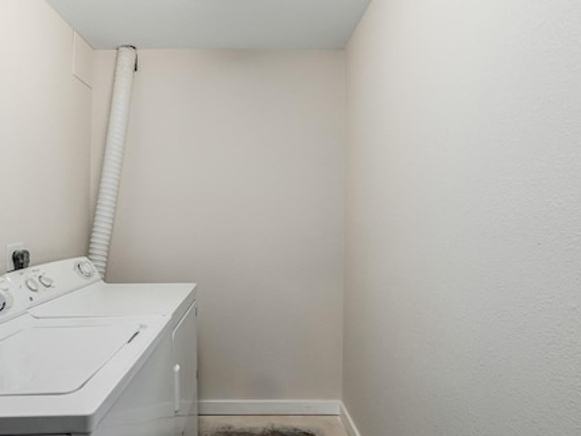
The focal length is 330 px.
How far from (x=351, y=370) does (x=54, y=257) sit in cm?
185

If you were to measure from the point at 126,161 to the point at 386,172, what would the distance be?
1.63 metres

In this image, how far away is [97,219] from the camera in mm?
1955

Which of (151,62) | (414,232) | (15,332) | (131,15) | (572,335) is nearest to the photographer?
(572,335)

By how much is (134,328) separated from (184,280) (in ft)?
3.78

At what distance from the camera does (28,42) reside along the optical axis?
1468mm

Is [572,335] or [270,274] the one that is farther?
[270,274]

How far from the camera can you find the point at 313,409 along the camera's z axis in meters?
2.24

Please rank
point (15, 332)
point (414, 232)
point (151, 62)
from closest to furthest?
point (15, 332)
point (414, 232)
point (151, 62)

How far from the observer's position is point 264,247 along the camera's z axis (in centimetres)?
223

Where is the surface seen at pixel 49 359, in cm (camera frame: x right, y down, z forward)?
(-61, 35, 77)

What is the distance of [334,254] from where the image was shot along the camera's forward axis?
7.47 feet

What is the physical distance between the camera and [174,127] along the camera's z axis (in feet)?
7.06

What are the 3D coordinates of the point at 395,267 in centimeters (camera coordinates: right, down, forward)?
(44, 21, 149)

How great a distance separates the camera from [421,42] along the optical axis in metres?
1.30

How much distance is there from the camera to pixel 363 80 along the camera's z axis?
1934 mm

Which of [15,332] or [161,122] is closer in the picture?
[15,332]

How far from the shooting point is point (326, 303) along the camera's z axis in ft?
7.47

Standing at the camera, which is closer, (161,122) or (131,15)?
(131,15)

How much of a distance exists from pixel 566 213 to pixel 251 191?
1.71 metres

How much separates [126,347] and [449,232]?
3.34ft

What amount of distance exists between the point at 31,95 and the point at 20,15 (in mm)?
354

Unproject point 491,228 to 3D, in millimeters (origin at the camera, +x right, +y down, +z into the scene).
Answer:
(511, 27, 930)
